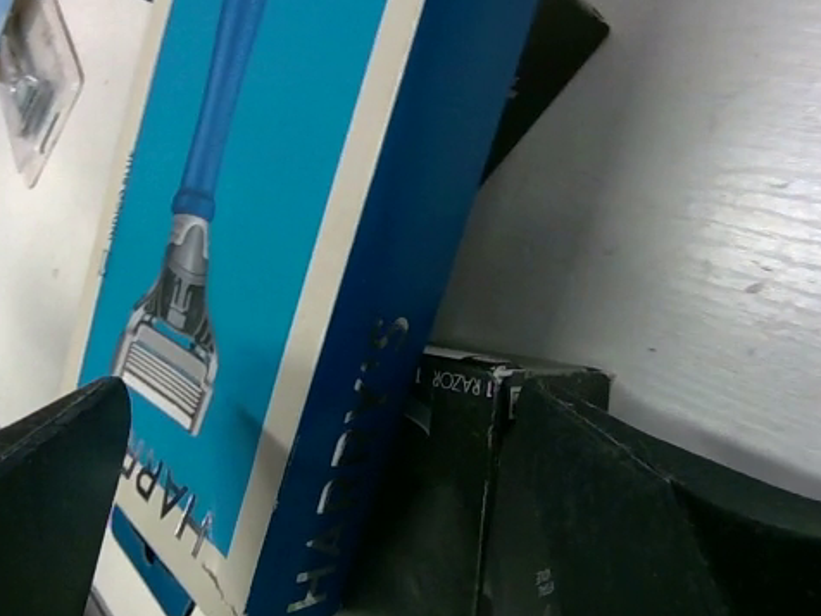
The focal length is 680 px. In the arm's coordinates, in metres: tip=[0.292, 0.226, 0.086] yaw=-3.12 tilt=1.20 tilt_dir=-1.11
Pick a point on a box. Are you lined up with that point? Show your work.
Box: pixel (332, 49)
Where the gripper would land if it went straight down: (309, 383)
Error right in the picture ≈ 0.016 m
Error up in the picture ≈ 0.070 m
Picture right, in the arm's axes = (cos(yaw), sin(yaw)) = (cos(-3.12), sin(-3.12)) = (-1.000, -0.022)
Picture up, in the arm's axes = (-sin(yaw), cos(yaw)) = (0.022, -1.000)
Move = error right * picture right + error up * picture up = 0.016 * (-1.000, -0.022) + 0.070 * (0.022, -1.000) = (-0.014, -0.070) m
Goal = tip + move = (0.292, 0.226) + (-0.014, -0.070) = (0.278, 0.156) m
Distance to move = sqrt((-0.014)^2 + (-0.070)^2) = 0.071 m
Lined up (within 0.02 m)? 0.071 >= 0.02, so no
